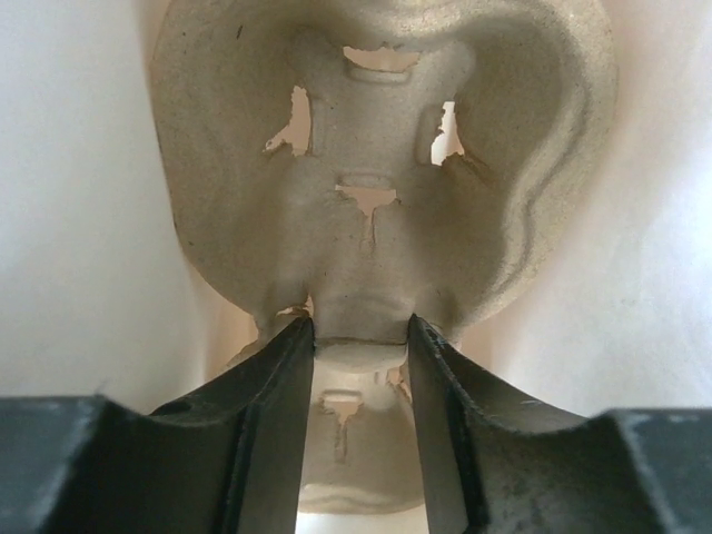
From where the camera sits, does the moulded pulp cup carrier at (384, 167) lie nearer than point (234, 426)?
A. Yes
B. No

B. No

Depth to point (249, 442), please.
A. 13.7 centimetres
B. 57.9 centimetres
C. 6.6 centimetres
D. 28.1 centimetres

C. 6.6 centimetres

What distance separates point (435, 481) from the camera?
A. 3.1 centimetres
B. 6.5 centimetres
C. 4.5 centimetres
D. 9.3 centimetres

D. 9.3 centimetres

